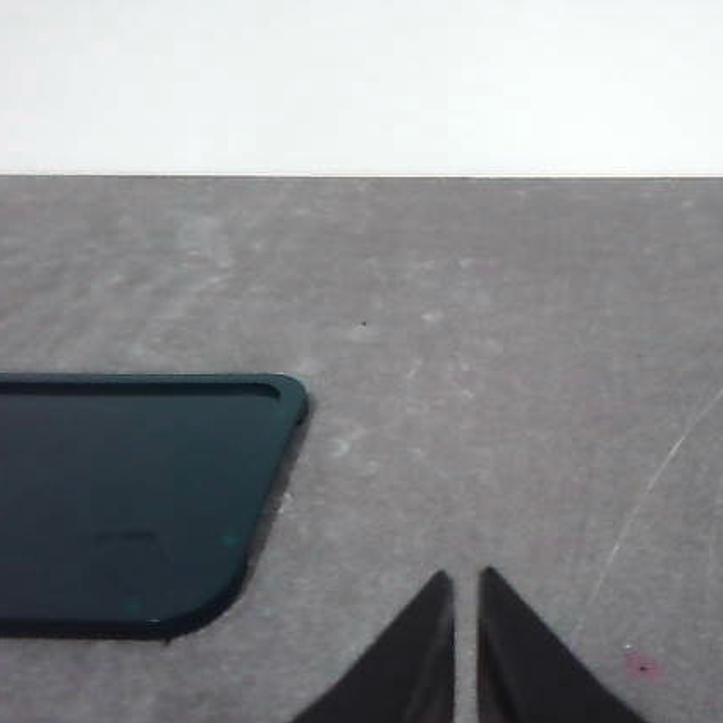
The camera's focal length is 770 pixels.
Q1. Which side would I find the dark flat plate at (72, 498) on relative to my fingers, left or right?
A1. Left

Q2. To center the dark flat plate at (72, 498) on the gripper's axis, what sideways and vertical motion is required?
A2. Left by 6.3 in; down by 3.1 in

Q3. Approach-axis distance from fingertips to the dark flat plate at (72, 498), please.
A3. 7.1 in

